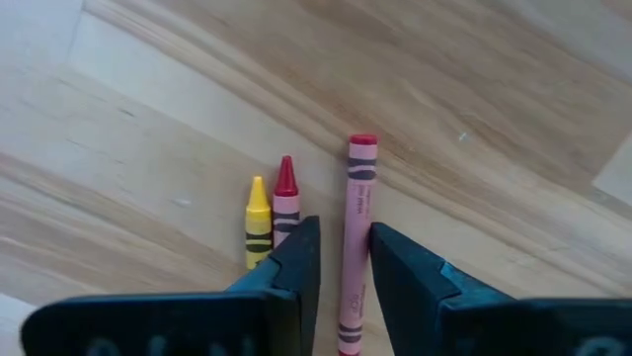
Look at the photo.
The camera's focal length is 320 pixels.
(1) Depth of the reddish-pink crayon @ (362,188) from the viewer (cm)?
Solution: 10 cm
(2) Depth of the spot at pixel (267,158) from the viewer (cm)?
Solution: 10 cm
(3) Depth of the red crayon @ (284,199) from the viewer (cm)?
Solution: 10 cm
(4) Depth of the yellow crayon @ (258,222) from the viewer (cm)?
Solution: 10 cm
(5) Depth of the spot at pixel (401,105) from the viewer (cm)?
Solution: 10 cm
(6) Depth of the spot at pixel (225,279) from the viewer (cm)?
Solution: 12 cm
